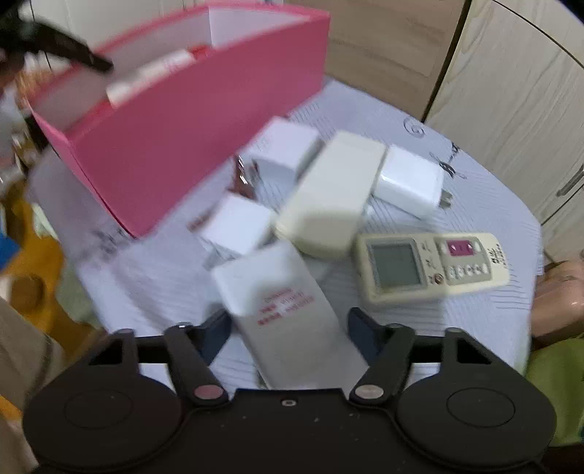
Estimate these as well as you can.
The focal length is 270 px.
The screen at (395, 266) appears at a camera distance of 17.8 cm.
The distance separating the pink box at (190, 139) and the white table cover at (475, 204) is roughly 27.1 cm.
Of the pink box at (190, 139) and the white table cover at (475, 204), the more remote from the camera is the white table cover.
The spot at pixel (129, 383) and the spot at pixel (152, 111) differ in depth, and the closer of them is the spot at pixel (129, 383).
